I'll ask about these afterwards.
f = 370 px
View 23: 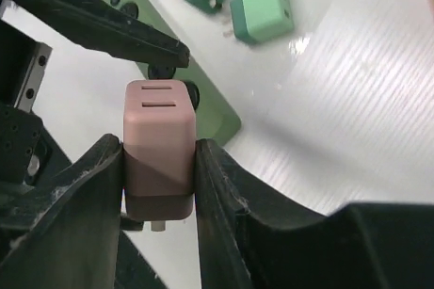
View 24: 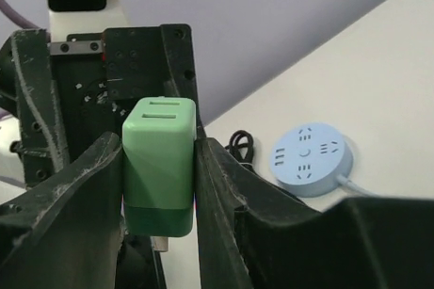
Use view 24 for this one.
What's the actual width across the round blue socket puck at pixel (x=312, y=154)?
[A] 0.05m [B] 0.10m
[B]
